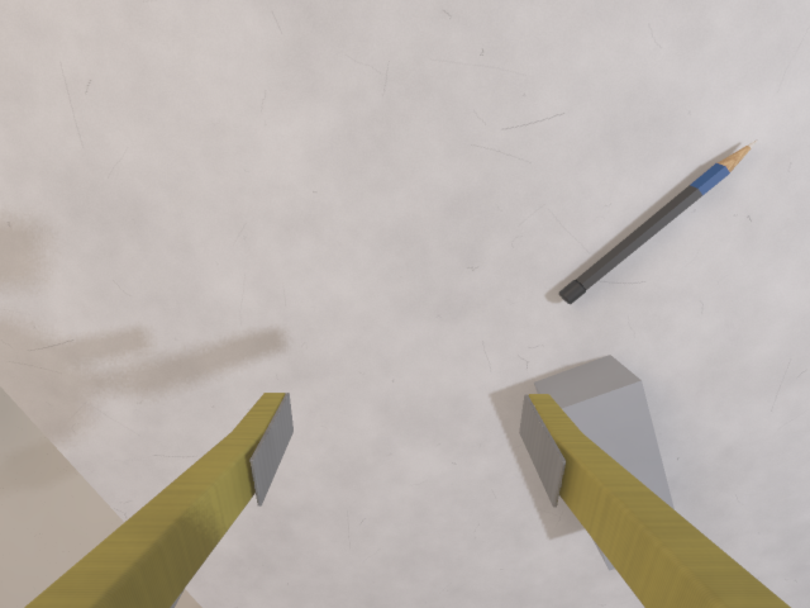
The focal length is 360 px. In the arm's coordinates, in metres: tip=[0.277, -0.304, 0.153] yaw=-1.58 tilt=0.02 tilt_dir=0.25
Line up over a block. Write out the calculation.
Block: at (611, 418)
Where the gripper would land: (405, 297)
Gap right in the picture ≈ 0.123 m
Gap up in the picture ≈ -0.063 m
Picture right, in the arm's axes = (cos(yaw), sin(yaw)) = (cos(-1.58), sin(-1.58)) = (-0.009, -1.000)
Picture up, in the arm's axes = (-sin(yaw), cos(yaw)) = (1.000, -0.009)
Move = gap right × picture right + gap up × picture up = 0.123 × (-0.009, -1.000) + (-0.063) × (1.000, -0.009) = (-0.064, -0.122) m
Goal = tip + move = (0.277, -0.304) + (-0.064, -0.122) = (0.213, -0.426) m
Distance to move = √((-0.064)² + (-0.122)²) = 0.138 m
Lined up to begin with (within 0.02 m)? 0.138 ≥ 0.02, so no
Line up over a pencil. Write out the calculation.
Pencil: at (653, 224)
Where the gripper would land: (405, 297)
Gap right in the picture ≈ 0.137 m
Gap up in the picture ≈ 0.047 m
Picture right, in the arm's axes = (cos(yaw), sin(yaw)) = (cos(-1.58), sin(-1.58)) = (-0.009, -1.000)
Picture up, in the arm's axes = (-sin(yaw), cos(yaw)) = (1.000, -0.009)
Move = gap right × picture right + gap up × picture up = 0.137 × (-0.009, -1.000) + 0.047 × (1.000, -0.009) = (0.046, -0.137) m
Goal = tip + move = (0.277, -0.304) + (0.046, -0.137) = (0.323, -0.441) m
Distance to move = √(0.046² + (-0.137)²) = 0.145 m
Lined up to begin with (within 0.02 m)? 0.145 ≥ 0.02, so no
